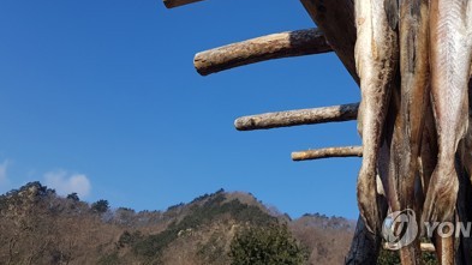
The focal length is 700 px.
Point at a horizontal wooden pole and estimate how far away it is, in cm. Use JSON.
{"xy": [261, 50], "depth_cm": 177.0}
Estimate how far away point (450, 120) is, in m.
0.945
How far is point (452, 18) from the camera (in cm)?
102.2
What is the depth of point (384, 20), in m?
1.073
